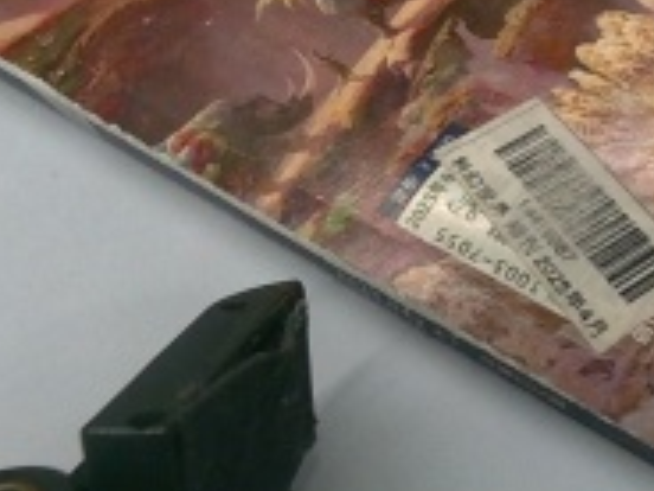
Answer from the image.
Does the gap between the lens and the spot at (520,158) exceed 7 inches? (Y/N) N
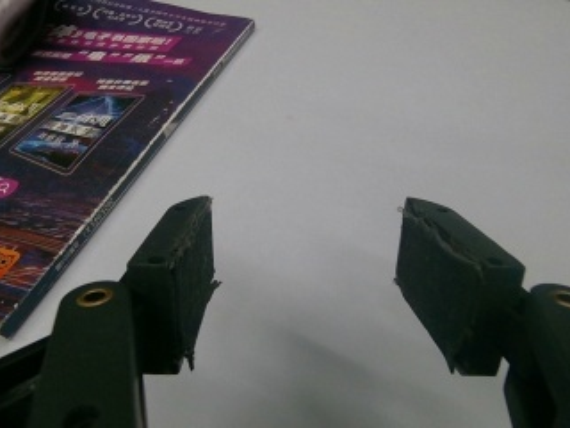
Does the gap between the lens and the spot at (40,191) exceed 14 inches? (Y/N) N
